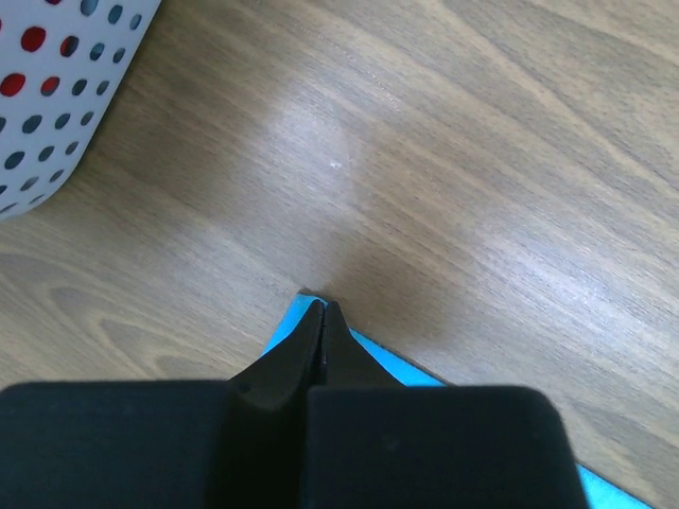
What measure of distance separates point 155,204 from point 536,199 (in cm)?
13.5

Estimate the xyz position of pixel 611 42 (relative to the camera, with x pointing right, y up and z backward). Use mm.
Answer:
(82, 66, -125)

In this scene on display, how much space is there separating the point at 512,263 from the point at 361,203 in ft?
0.185

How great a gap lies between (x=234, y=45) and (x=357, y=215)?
71 millimetres

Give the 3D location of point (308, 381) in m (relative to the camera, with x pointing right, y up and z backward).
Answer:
(-0.007, -0.024, -0.082)

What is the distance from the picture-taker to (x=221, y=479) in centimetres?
3.6

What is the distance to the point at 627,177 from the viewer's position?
0.435ft

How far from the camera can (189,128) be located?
0.146 meters

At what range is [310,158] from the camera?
0.470 ft

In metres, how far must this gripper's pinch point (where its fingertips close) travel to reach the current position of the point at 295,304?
0.012

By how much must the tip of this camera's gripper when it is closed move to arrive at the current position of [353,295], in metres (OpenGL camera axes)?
(0.011, 0.006, -0.002)

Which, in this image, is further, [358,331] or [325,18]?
[358,331]

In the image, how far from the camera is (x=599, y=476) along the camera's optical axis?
0.155 metres

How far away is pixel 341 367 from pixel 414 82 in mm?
96

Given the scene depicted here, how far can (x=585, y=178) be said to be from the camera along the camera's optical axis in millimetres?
134

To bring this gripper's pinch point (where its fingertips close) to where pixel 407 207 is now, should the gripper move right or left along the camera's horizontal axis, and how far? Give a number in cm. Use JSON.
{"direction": "right", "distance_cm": 2.9}

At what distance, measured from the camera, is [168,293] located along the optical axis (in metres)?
0.160

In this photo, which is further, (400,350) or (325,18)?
(400,350)

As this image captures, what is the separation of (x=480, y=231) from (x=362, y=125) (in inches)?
2.11

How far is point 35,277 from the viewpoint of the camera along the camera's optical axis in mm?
166

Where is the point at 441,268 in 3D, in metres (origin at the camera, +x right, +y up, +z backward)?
(0.035, -0.003, -0.146)

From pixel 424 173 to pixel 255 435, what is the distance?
4.43 inches

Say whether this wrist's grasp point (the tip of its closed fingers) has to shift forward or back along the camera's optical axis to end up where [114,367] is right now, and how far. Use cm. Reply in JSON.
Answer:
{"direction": "forward", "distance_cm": 2.1}

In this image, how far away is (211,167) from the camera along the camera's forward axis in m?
0.148
